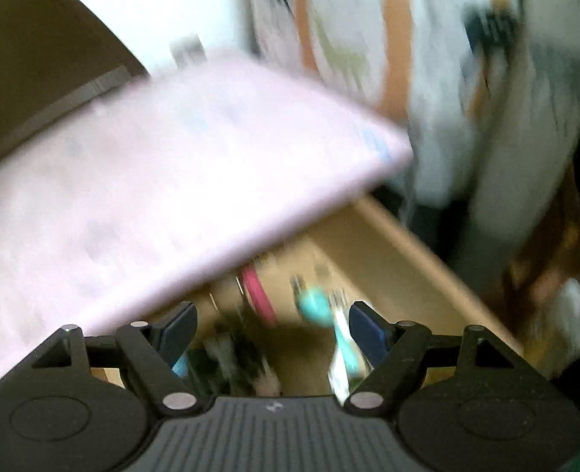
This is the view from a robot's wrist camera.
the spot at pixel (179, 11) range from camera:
40.4 cm
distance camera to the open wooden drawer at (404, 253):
26.9 cm
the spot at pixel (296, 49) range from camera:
34.3 cm
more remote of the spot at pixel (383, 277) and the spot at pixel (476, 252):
The spot at pixel (476, 252)
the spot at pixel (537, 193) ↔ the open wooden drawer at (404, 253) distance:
18.7 cm
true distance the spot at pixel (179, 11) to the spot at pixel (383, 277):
50.1 cm
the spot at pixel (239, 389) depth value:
28.0 cm
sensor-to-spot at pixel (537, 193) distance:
27.3 cm
